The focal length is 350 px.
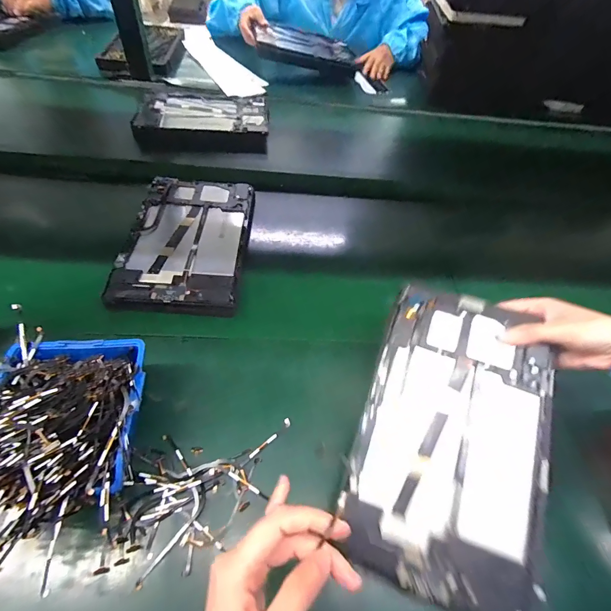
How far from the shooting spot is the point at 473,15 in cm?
72.0

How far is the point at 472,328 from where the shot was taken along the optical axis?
0.349 m

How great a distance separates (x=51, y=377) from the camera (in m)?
0.304

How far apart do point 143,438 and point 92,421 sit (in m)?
0.068

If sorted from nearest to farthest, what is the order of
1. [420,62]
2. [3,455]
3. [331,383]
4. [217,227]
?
[3,455]
[331,383]
[217,227]
[420,62]

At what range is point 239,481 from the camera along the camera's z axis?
0.316 m

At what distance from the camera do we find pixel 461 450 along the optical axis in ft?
1.001

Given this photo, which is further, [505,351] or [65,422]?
[505,351]

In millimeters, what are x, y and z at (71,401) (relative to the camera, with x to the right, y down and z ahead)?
(-187, 77, 278)

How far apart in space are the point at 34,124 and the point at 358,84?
31.05 inches

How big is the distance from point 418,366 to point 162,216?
0.403 meters

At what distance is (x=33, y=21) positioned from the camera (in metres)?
0.887

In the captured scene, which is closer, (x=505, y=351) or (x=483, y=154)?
(x=505, y=351)

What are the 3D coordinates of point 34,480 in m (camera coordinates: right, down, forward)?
(-0.193, 0.124, 0.246)

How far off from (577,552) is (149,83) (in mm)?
1056

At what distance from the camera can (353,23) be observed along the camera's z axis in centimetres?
101.6

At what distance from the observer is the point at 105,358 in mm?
329

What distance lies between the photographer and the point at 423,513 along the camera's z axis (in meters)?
0.287

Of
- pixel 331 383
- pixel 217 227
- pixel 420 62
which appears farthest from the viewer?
pixel 420 62

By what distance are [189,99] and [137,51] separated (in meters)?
0.167

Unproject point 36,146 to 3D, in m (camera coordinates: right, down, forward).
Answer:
(-0.645, -0.379, 0.831)

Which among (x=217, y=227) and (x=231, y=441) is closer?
(x=231, y=441)

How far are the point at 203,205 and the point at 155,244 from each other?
10.2cm
